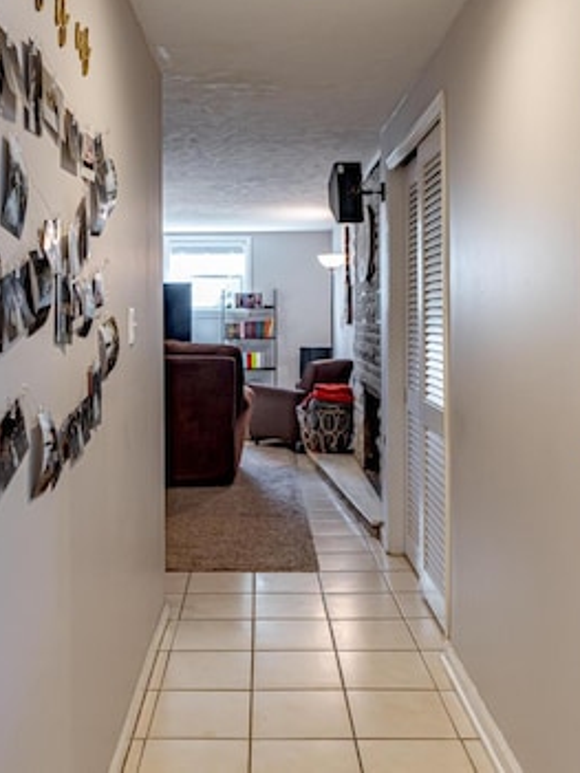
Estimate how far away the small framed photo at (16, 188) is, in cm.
110.1
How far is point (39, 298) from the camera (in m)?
1.229
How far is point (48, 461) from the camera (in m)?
1.282
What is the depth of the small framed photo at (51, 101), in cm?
133.5
